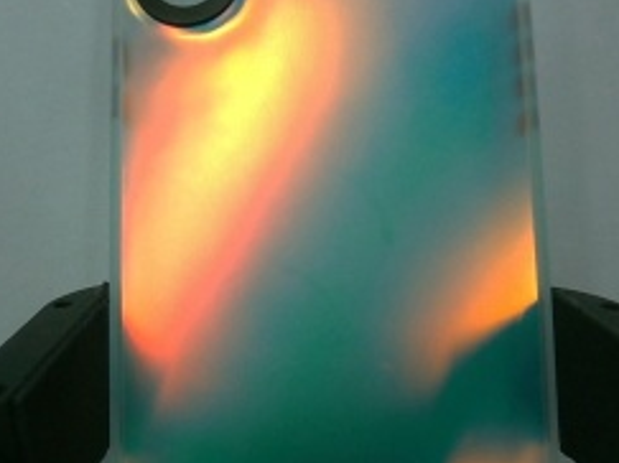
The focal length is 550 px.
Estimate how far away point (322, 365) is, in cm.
8.5
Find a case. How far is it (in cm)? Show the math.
Location: (329, 291)
Endpoints: (118, 279), (543, 279)
Apparent size = 543 - 118 = 425 px
Physical size ~ 6.6 cm
Depth = focal length * physical size / apparent size = 550 * 6.6 / 425 = 8.5 cm
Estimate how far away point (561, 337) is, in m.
0.083
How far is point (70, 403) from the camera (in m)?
0.075
